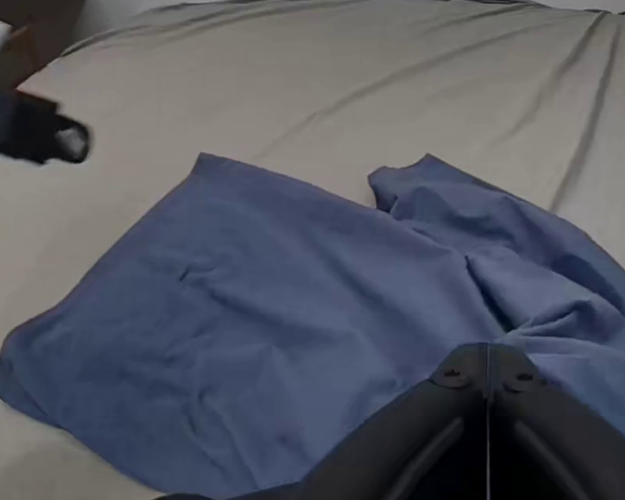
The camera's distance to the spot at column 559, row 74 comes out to 61.9 centimeters.
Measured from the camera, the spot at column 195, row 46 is 98.2 centimeters away.
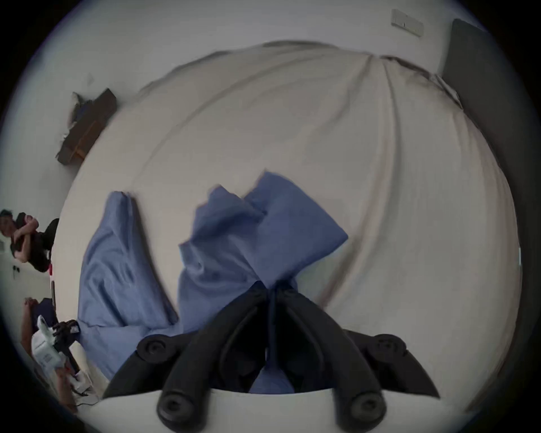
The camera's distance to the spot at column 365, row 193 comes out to 15.8 centimeters.
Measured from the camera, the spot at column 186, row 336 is 5.3 centimeters away.
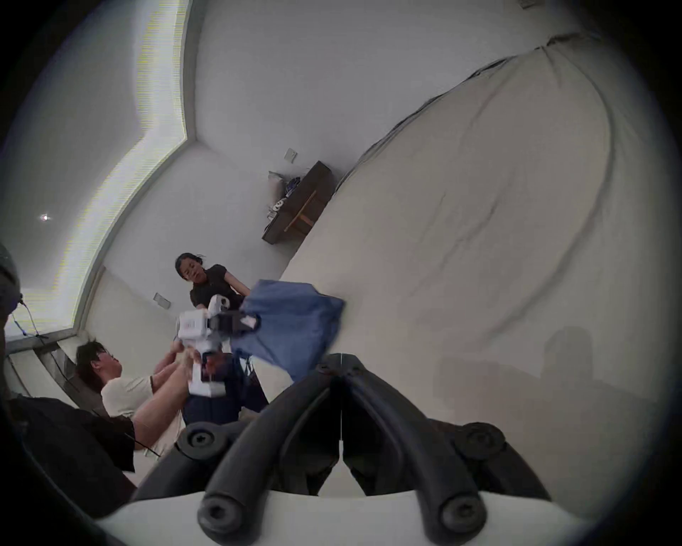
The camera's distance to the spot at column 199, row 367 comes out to 34.2 centimeters.
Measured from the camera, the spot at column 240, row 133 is 156.8 centimeters away.
